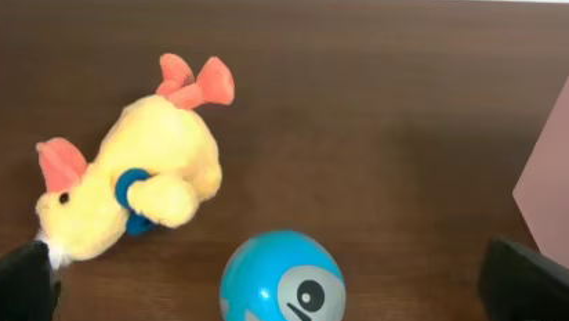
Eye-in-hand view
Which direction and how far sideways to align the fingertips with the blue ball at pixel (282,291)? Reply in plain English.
The left/right displacement of the blue ball at pixel (282,291) relative to the tool tip is 5 mm right.
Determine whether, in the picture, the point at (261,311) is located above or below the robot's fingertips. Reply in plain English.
In the picture, the point at (261,311) is below the robot's fingertips.
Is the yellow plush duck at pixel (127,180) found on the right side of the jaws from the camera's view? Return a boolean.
False
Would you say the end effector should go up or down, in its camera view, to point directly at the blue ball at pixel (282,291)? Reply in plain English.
In the camera picture, the vertical way to aim at the blue ball at pixel (282,291) is down.
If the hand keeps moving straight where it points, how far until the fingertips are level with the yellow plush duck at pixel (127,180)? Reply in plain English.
Looking down the gripper's axis, the fingertips are behind the yellow plush duck at pixel (127,180) by 133 mm.
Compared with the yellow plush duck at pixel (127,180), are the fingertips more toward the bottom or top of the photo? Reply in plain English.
The fingertips are nearer the bottom of the photo than the yellow plush duck at pixel (127,180).
